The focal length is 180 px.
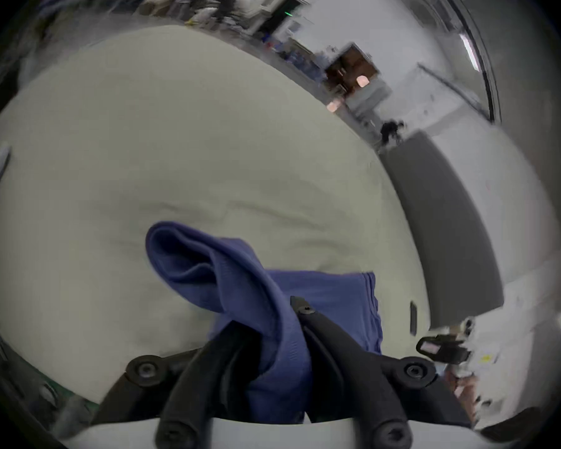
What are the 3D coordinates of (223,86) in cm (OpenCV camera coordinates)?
(-19.9, -47.8, 47.6)

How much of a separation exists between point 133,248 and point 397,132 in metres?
6.226

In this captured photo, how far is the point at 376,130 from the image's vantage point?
5.011m

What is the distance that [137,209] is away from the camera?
0.210 metres

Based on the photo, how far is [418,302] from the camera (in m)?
0.629

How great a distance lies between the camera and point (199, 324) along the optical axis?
200 mm

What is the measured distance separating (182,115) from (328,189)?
45.7 cm

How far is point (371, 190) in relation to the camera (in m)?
0.780

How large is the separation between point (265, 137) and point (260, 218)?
266 mm

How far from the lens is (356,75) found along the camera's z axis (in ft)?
16.704

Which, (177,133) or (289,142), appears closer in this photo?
(177,133)

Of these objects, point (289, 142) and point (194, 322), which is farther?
point (289, 142)

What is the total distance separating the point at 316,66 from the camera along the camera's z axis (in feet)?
13.570

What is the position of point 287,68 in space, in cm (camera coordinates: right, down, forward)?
(18.1, -421.5, 360.7)

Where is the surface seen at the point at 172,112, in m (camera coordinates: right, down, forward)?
(-0.252, -0.258, 0.310)

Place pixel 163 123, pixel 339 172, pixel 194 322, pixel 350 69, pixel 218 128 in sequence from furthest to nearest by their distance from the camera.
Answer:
pixel 350 69 > pixel 339 172 > pixel 218 128 > pixel 163 123 > pixel 194 322

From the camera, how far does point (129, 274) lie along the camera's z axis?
0.172 meters

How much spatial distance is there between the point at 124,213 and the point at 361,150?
1239 mm

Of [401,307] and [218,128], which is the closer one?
[218,128]

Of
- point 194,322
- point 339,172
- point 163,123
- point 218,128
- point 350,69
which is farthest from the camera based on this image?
point 350,69

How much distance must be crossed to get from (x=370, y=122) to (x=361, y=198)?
637.1 cm

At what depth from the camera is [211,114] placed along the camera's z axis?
1.253 feet

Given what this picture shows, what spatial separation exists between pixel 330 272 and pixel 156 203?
369 millimetres
